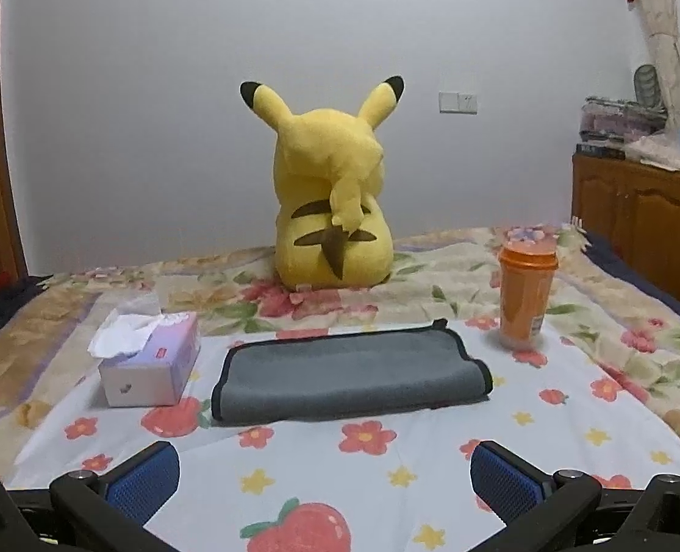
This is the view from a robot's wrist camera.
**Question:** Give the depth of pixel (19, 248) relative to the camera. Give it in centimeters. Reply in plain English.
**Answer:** Pixel (19, 248) is at a depth of 165.6 centimeters.

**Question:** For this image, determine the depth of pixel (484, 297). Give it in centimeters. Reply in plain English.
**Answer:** The distance between the lens and pixel (484, 297) is 81.5 centimeters.

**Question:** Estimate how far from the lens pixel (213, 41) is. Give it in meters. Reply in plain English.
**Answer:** Along the camera's viewing axis, pixel (213, 41) is 1.605 meters out.

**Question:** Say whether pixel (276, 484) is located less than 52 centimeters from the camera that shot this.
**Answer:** Yes.

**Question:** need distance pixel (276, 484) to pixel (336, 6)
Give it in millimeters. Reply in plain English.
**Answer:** A straight line from pixel (276, 484) to pixel (336, 6) would be 1814 millimeters long.

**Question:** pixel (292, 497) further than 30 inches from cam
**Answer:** No.

